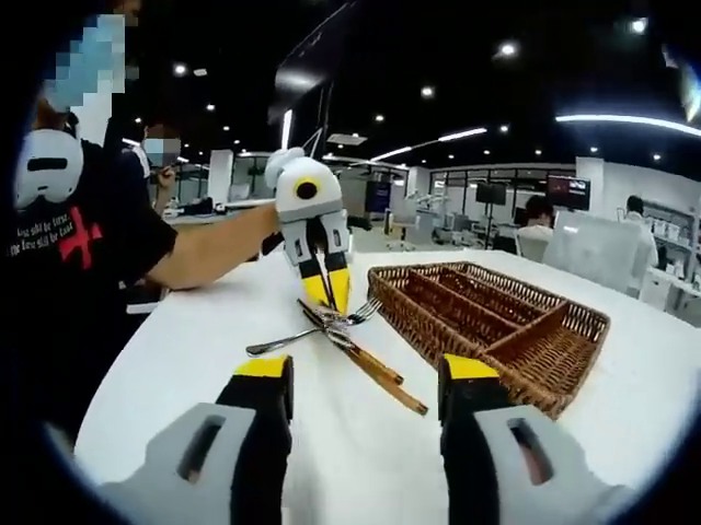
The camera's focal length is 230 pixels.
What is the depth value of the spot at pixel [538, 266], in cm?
72.2 centimeters.
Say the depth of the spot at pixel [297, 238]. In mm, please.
258 millimeters.
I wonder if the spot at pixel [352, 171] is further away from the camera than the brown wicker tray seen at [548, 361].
Yep.
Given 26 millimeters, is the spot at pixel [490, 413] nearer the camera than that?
Nope.
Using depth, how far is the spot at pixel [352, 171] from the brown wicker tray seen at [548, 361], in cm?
579.9 centimeters.
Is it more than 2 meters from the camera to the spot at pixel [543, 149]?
Yep.
